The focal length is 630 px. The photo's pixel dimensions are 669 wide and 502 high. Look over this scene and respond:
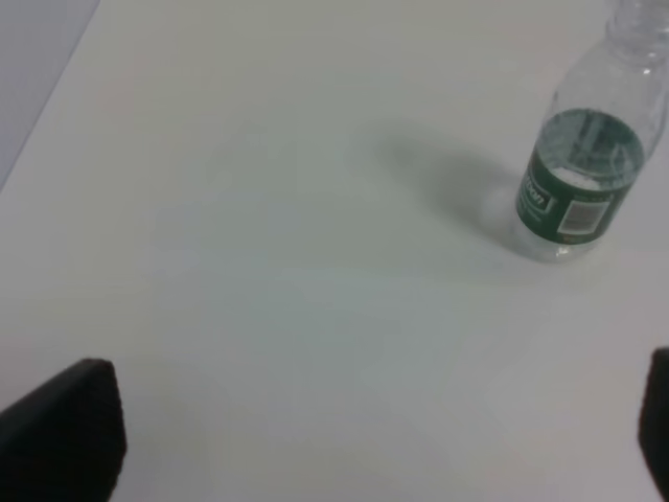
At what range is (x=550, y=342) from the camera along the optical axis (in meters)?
0.403

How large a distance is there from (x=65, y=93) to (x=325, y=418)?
375 millimetres

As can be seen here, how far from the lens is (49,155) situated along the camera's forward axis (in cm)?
51.0

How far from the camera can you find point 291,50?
0.581 m

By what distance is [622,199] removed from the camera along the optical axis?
383 mm

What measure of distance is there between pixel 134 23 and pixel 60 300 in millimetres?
312

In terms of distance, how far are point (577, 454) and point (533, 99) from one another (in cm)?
30.0

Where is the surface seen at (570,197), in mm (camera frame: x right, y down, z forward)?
(135, -34, 377)

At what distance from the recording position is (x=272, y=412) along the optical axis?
37.8 cm

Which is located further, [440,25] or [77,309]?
[440,25]

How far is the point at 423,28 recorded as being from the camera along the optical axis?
596mm

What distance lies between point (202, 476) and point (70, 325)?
0.139 meters

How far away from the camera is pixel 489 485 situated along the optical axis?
1.149 feet

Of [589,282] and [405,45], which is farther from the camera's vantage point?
[405,45]

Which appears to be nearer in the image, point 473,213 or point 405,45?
point 473,213

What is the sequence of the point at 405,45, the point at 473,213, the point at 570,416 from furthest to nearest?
the point at 405,45, the point at 473,213, the point at 570,416

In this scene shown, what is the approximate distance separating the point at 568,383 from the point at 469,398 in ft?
0.200

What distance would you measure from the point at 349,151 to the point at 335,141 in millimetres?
16

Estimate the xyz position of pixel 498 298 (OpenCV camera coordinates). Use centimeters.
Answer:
(10.5, 2.9, 42.3)

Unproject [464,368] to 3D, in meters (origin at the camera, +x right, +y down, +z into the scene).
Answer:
(0.076, 0.071, 0.393)

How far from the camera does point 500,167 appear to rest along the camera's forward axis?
1.612 ft

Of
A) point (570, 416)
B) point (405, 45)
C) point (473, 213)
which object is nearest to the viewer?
point (570, 416)

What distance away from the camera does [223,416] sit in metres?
0.377
